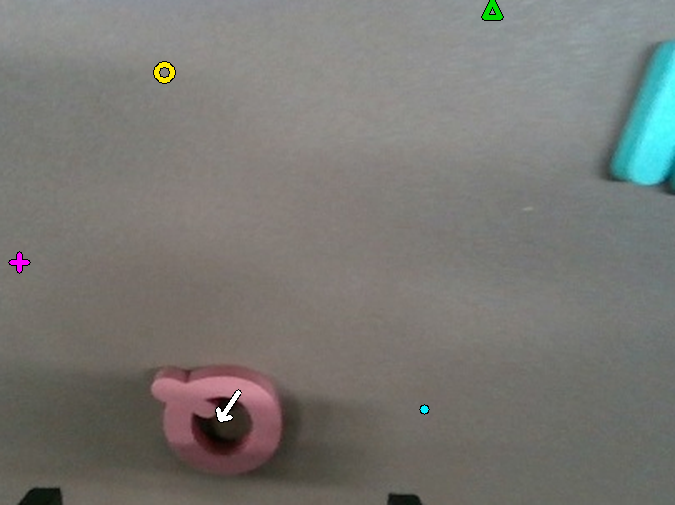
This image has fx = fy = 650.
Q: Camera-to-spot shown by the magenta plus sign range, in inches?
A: about 6.4 inches
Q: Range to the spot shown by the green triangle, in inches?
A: about 6.2 inches
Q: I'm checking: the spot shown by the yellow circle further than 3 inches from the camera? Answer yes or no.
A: yes
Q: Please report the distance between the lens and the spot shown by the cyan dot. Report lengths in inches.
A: about 7.3 inches
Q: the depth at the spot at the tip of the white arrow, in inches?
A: about 7.1 inches
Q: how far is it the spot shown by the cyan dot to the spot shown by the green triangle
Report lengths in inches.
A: about 4.2 inches
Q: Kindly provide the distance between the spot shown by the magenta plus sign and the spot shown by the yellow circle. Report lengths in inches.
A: about 2.5 inches
